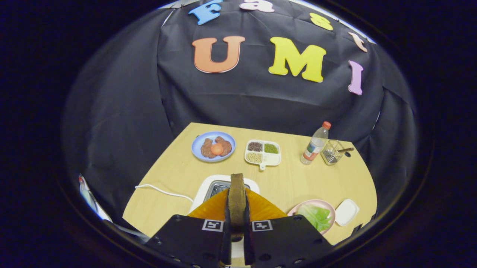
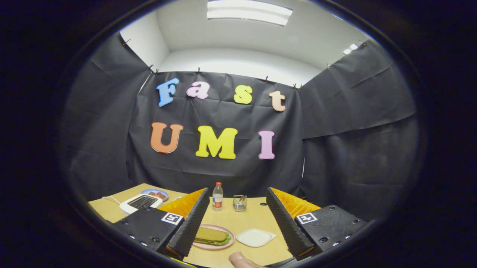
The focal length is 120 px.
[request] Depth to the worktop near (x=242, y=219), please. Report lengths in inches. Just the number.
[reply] 20.3
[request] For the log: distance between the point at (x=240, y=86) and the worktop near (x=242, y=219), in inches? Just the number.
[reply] 53.5
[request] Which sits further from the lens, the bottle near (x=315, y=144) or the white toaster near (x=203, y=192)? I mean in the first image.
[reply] bottle
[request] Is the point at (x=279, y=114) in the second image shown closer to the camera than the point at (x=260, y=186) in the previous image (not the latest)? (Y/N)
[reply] N
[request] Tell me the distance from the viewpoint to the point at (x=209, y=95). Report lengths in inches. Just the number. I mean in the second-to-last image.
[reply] 26.9
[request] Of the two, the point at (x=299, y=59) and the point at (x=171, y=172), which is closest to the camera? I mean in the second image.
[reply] point at (x=171, y=172)
